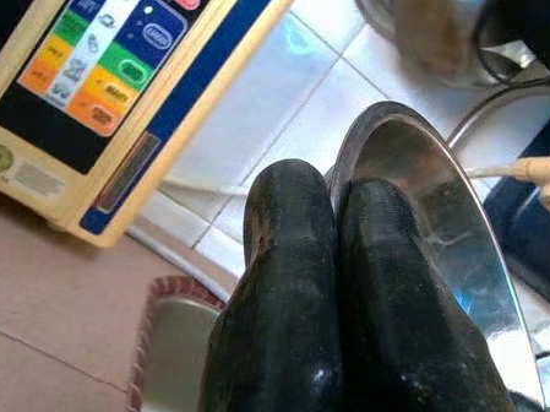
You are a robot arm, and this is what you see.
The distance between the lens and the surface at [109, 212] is 0.36 m.
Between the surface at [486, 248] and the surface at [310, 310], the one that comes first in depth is the surface at [310, 310].
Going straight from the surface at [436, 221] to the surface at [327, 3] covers 0.35 m.
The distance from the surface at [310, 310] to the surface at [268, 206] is 0.03 m.
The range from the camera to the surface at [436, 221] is 0.21 m.
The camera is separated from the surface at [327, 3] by 0.50 m.
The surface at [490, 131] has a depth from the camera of 0.54 m.
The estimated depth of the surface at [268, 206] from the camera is 0.08 m.
